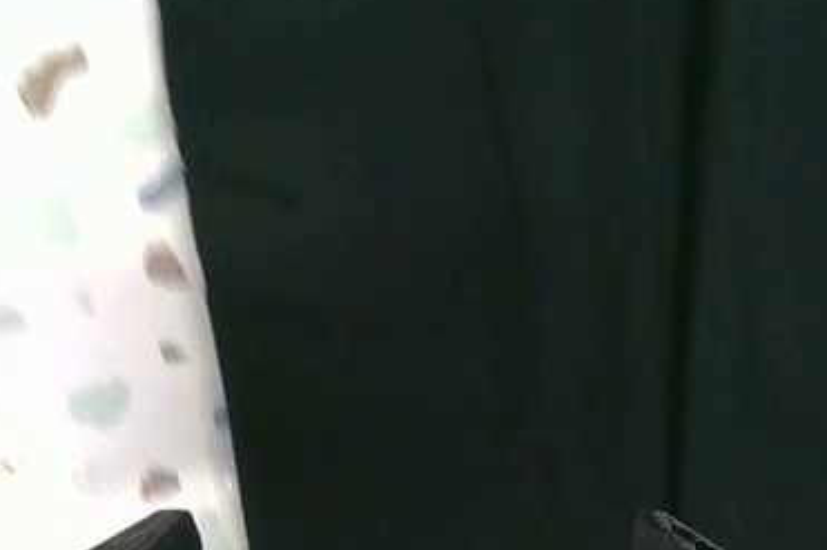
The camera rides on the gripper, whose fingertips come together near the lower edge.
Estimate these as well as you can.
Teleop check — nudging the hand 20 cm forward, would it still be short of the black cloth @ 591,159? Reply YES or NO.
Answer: NO
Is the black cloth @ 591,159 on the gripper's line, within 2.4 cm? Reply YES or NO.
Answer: NO
